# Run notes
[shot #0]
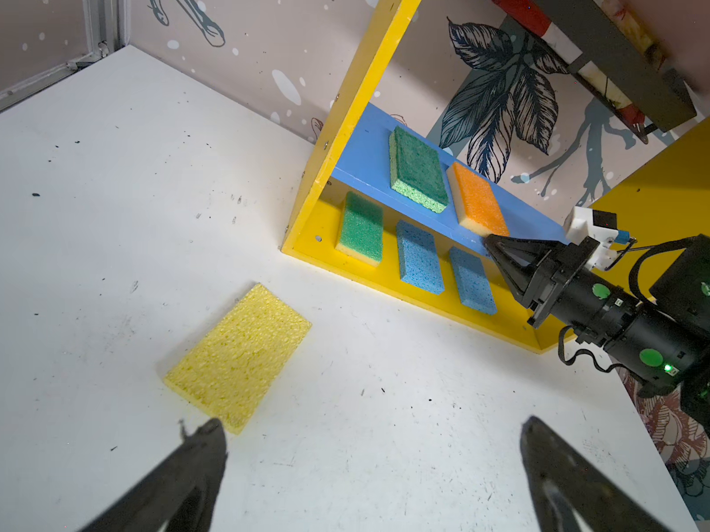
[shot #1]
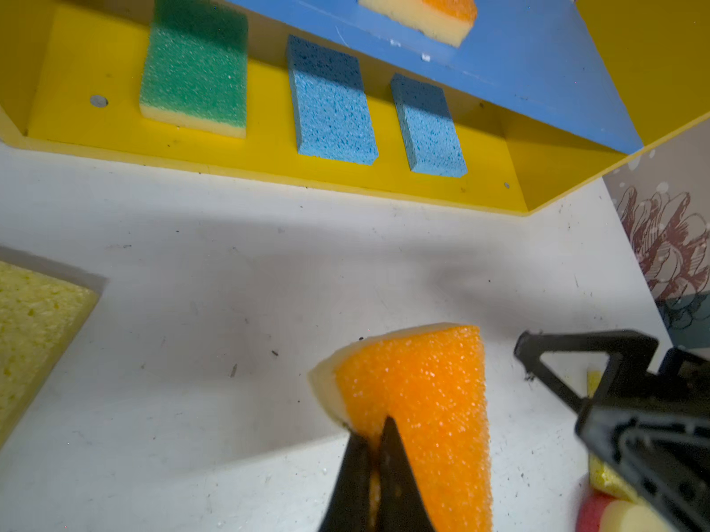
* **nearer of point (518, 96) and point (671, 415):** Point (671, 415).
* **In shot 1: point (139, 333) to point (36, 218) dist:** 9.0 cm.
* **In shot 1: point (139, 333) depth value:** 19.7 cm.
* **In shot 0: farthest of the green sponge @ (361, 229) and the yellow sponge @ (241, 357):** The green sponge.
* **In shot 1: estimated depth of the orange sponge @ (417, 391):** 9.6 cm.
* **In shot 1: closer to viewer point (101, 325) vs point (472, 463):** Point (472, 463).
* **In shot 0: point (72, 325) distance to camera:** 25.8 cm.
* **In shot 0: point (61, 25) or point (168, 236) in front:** Point (168, 236).
